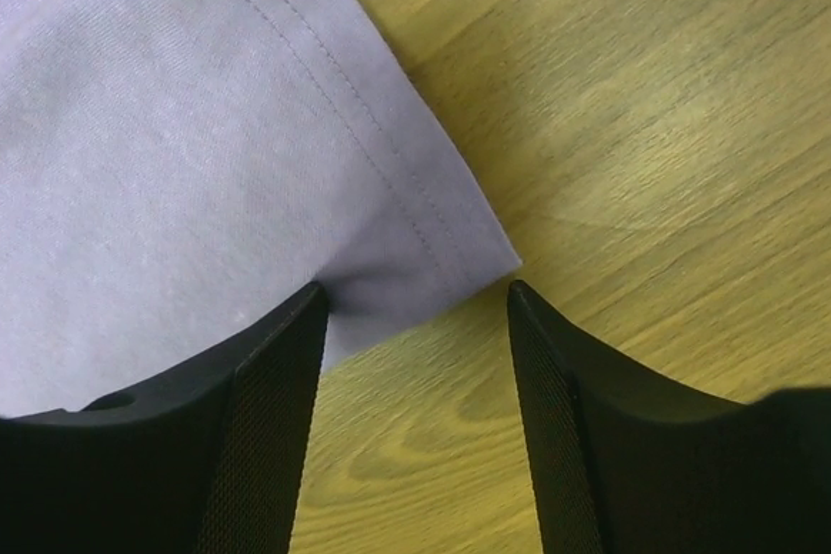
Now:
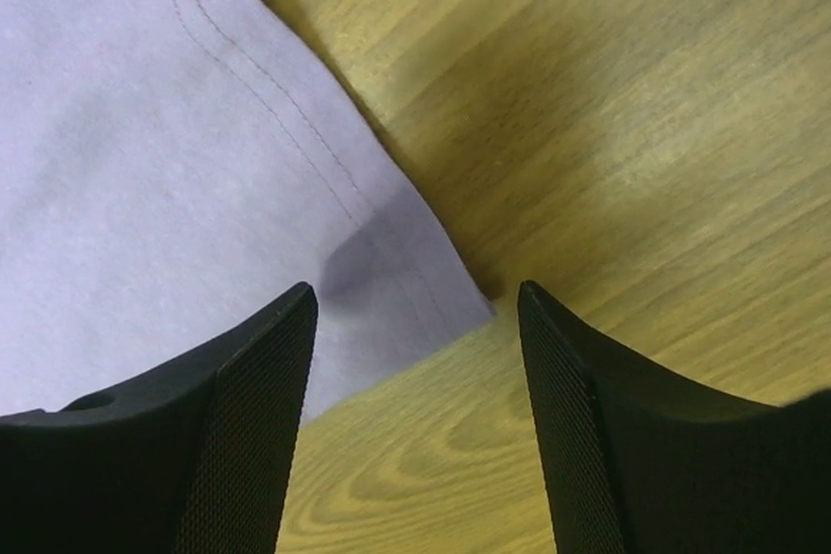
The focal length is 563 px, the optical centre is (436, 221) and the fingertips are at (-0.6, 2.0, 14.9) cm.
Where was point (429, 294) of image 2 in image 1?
[453, 240]
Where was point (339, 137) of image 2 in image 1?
[359, 67]
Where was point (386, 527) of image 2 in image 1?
[386, 507]
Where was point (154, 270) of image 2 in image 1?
[136, 223]
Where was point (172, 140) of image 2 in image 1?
[164, 71]
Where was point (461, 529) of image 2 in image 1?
[466, 504]
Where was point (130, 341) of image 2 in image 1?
[104, 307]
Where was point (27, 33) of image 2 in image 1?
out of view
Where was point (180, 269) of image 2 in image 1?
[167, 221]
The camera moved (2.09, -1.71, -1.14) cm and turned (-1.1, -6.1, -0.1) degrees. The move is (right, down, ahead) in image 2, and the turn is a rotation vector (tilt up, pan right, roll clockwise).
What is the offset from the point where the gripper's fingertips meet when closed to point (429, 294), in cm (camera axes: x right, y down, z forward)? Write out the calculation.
Match in image 1: (453, 240)
Lens distortion: small
Without the rotation = (453, 240) rotated by (1.1, 6.1, 0.1) degrees = (513, 229)
Disparity in x = 513 − 429 = 84 px
Pixels from centre = 513 − 436 = 77 px
Depth = (focal length × move right − pixels from centre × move ahead) ÷ disparity = (563 × 2.09 − 77 × (-1.14)) ÷ 84 = (1176.67 − (-87.78)) ÷ 84 = 1264.45 ÷ 84 = 15.1 cm
Right of the camera = (x − centre x) × depth ÷ focal length = (429 − 436) × 15.1 ÷ 563 = -0.2 cm
Down from the camera = (y − centre y) × depth ÷ focal length = (294 − 221) × 15.1 ÷ 563 = 2.0 cm
Offset = (right, down, depth) − fingertips = (-0.2, 2.0, 15.1) − (-0.6, 2.0, 14.9) = (0.4, 0.0, 0.2) cm
Would closing now pinch that exact spot? yes
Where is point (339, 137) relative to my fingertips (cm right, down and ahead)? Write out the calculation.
Match in image 1: (359, 67)
Lens distortion: small
Without the rotation = (359, 67) rotated by (1.1, 6.1, 0.1) degrees = (419, 57)
Disparity in x = 419 − 339 = 80 px
Pixels from centre = 419 − 436 = -17 px
Depth = (focal length × move right − pixels from centre × move ahead) ÷ disparity = (563 × 2.09 − (-17) × (-1.14)) ÷ 80 = (1176.67 − 19.38) ÷ 80 = 1157.29 ÷ 80 = 14.5 cm
Right of the camera = (x − centre x) × depth ÷ focal length = (339 − 436) × 14.5 ÷ 563 = -2.5 cm
Down from the camera = (y − centre y) × depth ÷ focal length = (137 − 221) × 14.5 ÷ 563 = -2.2 cm
Offset = (right, down, depth) − fingertips = (-2.5, -2.2, 14.5) − (-0.6, 2.0, 14.9) = (-1.9, -4.2, -0.4) cm
Would closing now pinch that exact spot? no
